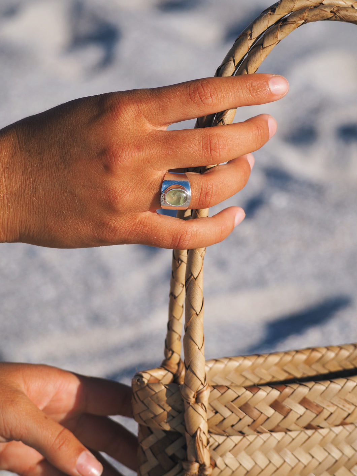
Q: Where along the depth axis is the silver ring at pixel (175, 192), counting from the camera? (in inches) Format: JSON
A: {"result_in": 14.0}
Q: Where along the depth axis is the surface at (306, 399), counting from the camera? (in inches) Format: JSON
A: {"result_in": 15.5}
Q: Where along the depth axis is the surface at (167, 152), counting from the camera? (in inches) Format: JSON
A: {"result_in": 13.8}
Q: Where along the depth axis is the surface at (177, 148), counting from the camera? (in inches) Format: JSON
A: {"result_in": 13.8}
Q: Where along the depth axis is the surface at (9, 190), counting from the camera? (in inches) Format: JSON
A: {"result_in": 14.6}
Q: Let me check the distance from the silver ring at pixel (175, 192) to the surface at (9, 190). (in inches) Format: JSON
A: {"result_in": 3.8}
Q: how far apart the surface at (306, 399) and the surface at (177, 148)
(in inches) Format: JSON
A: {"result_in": 6.8}
